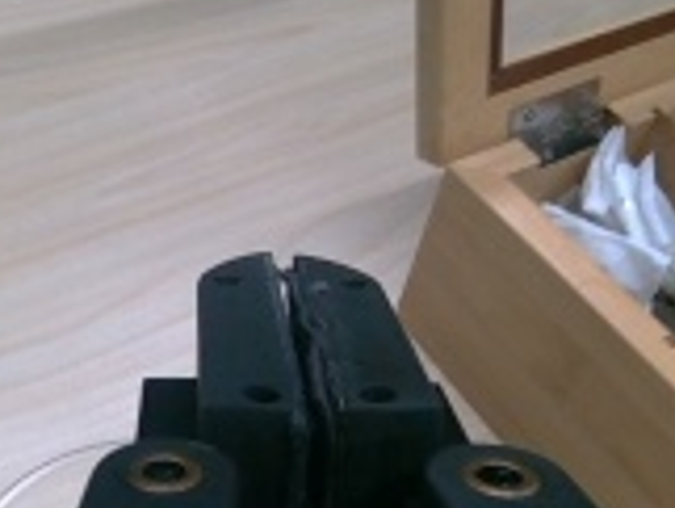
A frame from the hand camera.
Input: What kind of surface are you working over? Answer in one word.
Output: Table
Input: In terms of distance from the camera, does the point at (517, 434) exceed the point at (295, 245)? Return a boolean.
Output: false
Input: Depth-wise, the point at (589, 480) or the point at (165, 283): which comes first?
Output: That's the point at (589, 480).
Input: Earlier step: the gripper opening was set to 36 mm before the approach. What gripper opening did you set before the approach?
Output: I set the gripper opening to 36 mm.
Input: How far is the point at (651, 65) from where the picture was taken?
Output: About 32.5 cm from the camera.
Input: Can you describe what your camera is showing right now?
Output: My black gripper jaws are closed in front of an open wooden box with a hinged lid and some crumpled white packets or wrappers inside, on a pale wood-grain surface.
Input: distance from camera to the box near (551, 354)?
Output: Depth: 27.4 cm.
